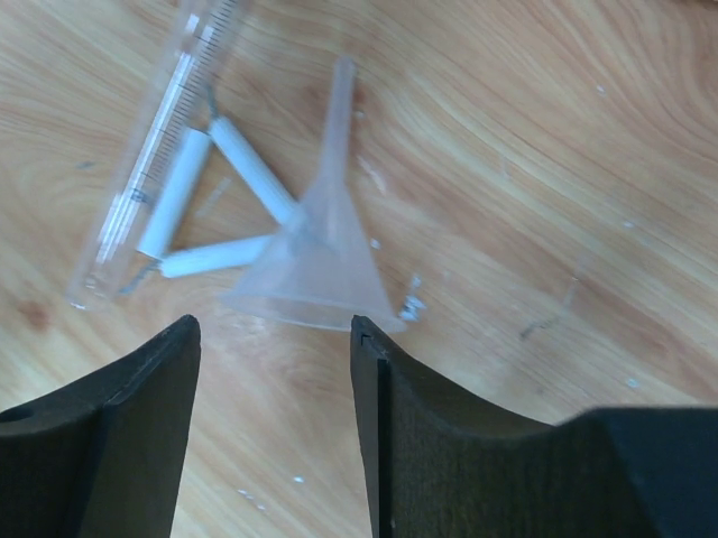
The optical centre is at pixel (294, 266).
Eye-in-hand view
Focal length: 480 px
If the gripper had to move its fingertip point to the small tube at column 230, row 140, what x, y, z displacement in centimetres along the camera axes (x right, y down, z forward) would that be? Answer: (-2.0, -7.0, 4.4)
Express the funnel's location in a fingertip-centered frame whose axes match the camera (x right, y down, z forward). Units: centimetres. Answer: (1.2, -1.2, 4.5)
